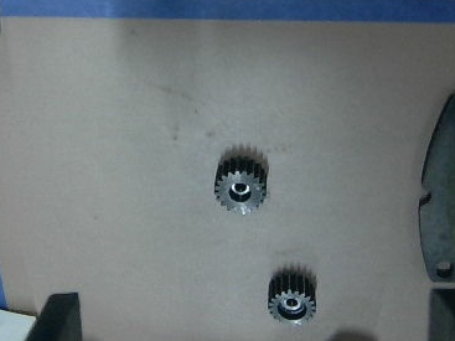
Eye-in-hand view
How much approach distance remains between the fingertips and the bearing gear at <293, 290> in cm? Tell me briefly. About 9.4 centimeters, forward only.
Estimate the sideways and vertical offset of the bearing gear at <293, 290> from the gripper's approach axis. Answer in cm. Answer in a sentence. It's 2.6 centimeters right and 4.0 centimeters down in the gripper's frame.
